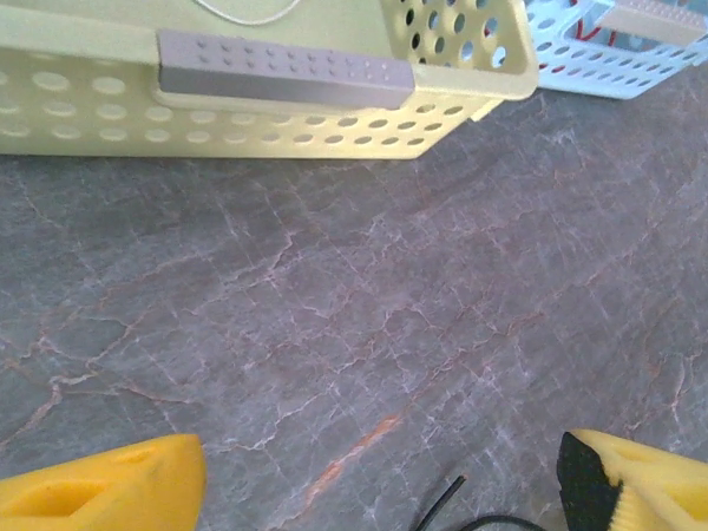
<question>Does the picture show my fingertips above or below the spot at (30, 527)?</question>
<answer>Above.</answer>
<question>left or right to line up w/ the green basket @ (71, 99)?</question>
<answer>Left.</answer>
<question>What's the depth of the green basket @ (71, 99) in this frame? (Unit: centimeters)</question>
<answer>About 14.1 cm.</answer>
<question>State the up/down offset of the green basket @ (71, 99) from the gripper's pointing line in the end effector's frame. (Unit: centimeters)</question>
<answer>6.2 cm up.</answer>
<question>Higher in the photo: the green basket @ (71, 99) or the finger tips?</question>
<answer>The green basket @ (71, 99).</answer>
